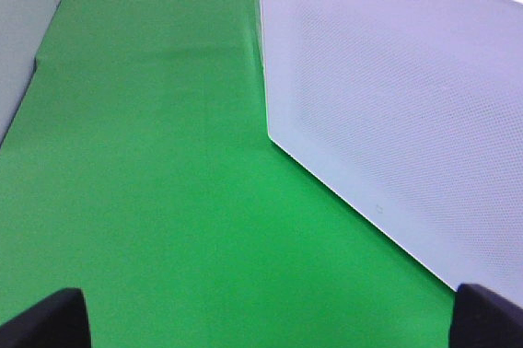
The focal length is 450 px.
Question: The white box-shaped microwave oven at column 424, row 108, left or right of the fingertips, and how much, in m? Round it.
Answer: Roughly 0.11 meters to the right for the white box-shaped microwave oven at column 424, row 108.

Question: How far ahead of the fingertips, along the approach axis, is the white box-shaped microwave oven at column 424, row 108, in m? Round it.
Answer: It's 0.23 meters.

